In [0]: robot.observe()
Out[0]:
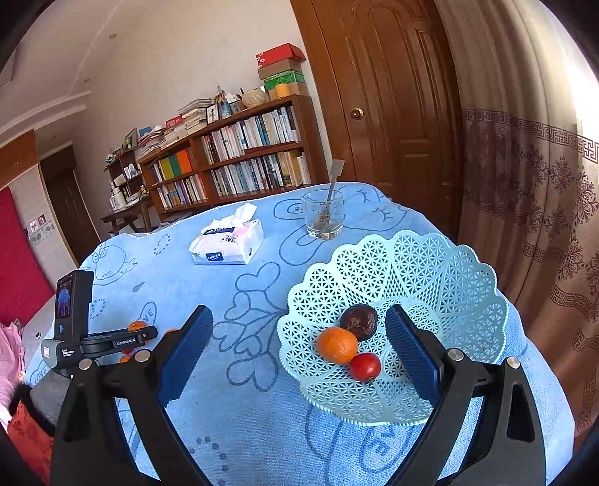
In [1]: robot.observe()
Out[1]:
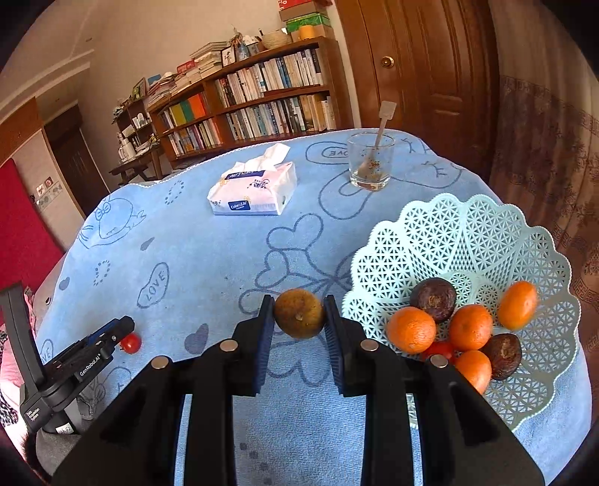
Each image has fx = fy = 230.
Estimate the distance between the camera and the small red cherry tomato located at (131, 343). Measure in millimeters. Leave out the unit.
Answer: 204
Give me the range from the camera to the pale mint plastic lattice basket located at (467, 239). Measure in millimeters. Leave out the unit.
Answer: 189
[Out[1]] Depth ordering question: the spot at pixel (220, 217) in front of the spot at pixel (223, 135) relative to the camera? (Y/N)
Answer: Y.
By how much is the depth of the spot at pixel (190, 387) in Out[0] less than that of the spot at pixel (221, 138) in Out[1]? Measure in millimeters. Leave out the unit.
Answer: 1223
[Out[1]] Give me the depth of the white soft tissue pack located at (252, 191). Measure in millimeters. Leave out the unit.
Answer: 316
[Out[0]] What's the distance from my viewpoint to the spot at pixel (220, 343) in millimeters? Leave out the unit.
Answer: 259
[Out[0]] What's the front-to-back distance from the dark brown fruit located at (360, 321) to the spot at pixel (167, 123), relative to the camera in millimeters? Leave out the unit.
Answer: 1144
